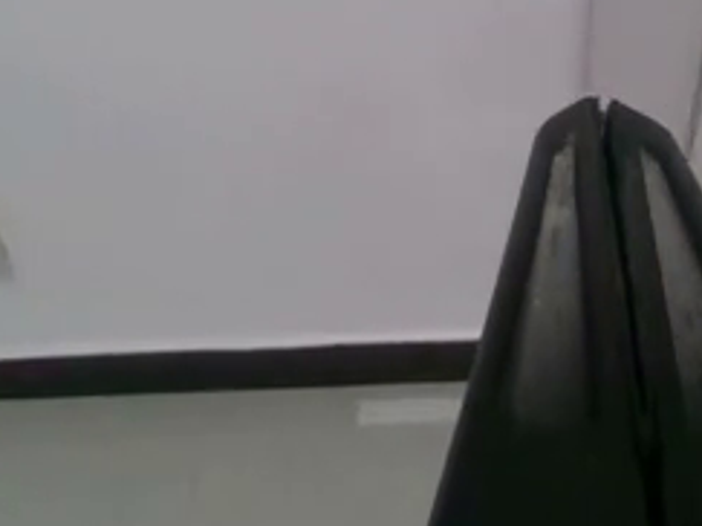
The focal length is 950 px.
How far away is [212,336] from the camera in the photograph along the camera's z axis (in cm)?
102.1

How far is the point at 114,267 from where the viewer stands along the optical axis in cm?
94.6

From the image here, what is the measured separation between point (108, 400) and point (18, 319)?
0.140 meters

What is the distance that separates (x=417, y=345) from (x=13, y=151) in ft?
1.397

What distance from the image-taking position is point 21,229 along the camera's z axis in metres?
0.913

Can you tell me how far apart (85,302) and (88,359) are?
0.279 ft

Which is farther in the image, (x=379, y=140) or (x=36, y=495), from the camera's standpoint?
(x=36, y=495)

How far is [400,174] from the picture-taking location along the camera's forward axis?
2.741 feet

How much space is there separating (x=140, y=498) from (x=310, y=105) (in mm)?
466

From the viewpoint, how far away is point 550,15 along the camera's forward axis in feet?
2.284

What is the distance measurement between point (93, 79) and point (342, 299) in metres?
0.326

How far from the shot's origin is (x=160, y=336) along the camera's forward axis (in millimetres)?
1025

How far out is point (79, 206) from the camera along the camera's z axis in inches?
34.88

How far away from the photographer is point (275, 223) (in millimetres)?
890

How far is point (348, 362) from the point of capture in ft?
3.405

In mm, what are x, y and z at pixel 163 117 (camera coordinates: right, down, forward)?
(-148, -120, 802)

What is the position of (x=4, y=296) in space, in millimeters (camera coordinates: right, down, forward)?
(-324, 28, 988)

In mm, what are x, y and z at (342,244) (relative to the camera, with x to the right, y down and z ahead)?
(-5, -18, 907)

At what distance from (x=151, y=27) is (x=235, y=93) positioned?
0.082m
